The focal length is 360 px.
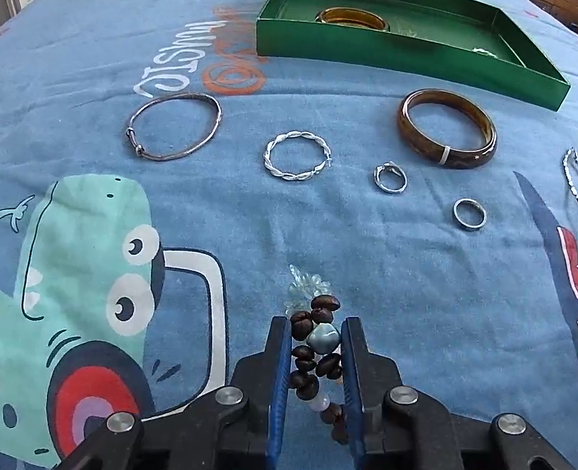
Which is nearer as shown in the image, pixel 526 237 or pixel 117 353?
pixel 117 353

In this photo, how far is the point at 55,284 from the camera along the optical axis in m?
0.17

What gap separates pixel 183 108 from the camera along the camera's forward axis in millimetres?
240

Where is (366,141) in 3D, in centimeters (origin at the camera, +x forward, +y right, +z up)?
(22.0, 4.9, 6.0)

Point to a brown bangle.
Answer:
(446, 129)

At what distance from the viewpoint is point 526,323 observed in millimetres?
153

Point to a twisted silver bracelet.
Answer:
[297,155]

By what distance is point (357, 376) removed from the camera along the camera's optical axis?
0.09m

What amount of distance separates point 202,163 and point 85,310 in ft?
0.36

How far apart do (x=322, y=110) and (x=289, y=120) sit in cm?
2.5

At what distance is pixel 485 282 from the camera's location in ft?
0.54

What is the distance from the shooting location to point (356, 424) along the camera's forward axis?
0.245 feet

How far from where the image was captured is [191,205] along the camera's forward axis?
19.4 cm

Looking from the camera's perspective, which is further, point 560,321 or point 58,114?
point 58,114

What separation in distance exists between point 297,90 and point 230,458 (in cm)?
24.0

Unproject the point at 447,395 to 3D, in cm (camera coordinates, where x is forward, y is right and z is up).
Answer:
(13.8, 7.1, -7.4)

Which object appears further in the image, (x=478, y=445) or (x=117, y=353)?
(x=117, y=353)

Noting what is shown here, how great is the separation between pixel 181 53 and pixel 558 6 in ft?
6.00

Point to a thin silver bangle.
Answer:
(175, 126)

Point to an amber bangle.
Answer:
[353,16]

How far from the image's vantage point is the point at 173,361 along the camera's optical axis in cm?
15.2
